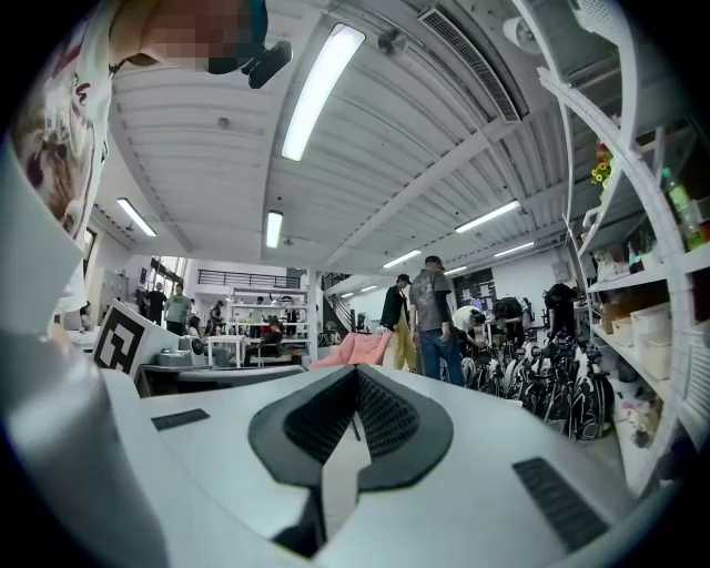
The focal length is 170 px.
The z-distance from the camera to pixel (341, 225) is 3366 millimetres.
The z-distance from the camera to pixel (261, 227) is 2846 millimetres.
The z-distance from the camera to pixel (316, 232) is 3575 millimetres.
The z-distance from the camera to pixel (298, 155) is 1350 millimetres.
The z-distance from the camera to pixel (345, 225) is 3398 millimetres.
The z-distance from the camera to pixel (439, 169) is 1827 millimetres.
